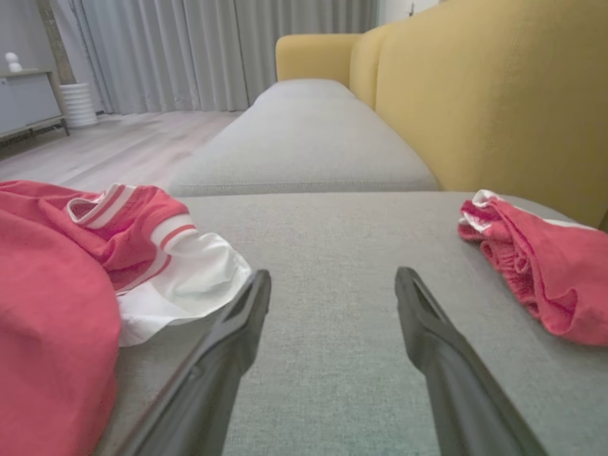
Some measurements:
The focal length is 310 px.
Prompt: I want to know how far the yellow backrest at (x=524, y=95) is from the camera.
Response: approximately 47.7 cm

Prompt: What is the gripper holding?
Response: Nothing

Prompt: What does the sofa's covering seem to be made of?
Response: Woven fabric

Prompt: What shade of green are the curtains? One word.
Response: Grey

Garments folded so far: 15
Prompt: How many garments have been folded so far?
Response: 15 garments have been folded so far.

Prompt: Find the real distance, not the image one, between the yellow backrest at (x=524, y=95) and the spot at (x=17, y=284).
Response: approximately 64.0 cm

